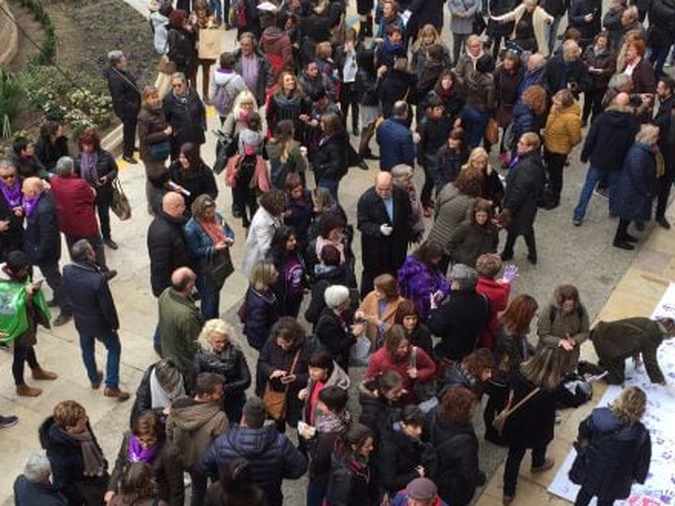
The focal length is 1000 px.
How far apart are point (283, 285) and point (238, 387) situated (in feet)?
4.02

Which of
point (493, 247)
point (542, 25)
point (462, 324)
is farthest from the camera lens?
point (542, 25)

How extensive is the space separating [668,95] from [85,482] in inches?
314

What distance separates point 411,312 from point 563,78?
591 centimetres

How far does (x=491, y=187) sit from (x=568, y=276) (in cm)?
159

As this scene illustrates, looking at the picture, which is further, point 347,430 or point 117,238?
point 117,238

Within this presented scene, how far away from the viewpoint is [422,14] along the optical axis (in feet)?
50.4

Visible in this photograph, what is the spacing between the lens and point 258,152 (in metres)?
10.9

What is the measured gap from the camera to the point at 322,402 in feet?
22.4

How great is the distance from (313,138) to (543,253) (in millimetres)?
2961

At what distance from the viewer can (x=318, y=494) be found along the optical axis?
292 inches

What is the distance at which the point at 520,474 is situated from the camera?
28.0 ft

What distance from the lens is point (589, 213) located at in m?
12.5

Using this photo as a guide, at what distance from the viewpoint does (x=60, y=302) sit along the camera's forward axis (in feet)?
34.2

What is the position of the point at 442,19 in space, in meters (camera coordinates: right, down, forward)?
(1.60, -3.54, 15.56)

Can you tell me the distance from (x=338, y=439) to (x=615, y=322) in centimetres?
366

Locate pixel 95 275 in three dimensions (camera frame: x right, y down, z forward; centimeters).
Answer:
(-204, 19, 848)

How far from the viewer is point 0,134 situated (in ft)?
43.4

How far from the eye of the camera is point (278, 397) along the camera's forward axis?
773 centimetres

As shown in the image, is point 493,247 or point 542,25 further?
point 542,25

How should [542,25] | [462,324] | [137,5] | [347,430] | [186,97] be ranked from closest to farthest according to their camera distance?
[347,430] < [462,324] < [186,97] < [542,25] < [137,5]

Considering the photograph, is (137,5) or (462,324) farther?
(137,5)

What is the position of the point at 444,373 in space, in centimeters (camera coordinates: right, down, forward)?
(91, 103, 852)
